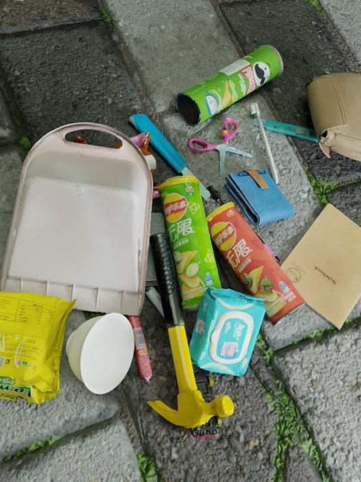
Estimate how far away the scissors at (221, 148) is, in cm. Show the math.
Opposite edges: (189, 148), (235, 121)
True size across the view ≈ 10.2 cm
Size in the image = √((235 − 189)² + (148 − 121)²) = 53 px
Focal length ≈ 610 px
Distance = focal length × true size ÷ size in the image = 610 × 10.2 ÷ 53 = 117.4 cm
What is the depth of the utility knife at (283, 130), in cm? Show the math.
Opposite edges: (256, 119), (315, 133)
True size across the view ≈ 12.1 cm
Size in the image = √((315 − 256)² + (133 − 119)²) = 61 px
Distance = focal length × true size ÷ size in the image = 610 × 12.1 ÷ 61 = 121.0 cm
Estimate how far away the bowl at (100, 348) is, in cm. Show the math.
Opposite edges: (101, 315), (101, 394)
True size across the view ≈ 11.7 cm
Size in the image = 394 − 315 = 79 px
Distance = focal length × true size ÷ size in the image = 610 × 11.7 ÷ 79 = 90.3 cm
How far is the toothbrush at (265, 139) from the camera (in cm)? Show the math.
Opposite edges: (252, 102), (276, 184)
True size across the view ≈ 16.5 cm
Size in the image = √((276 − 252)² + (184 − 102)²) = 85 px
Distance = focal length × true size ÷ size in the image = 610 × 16.5 ÷ 85 = 118.4 cm
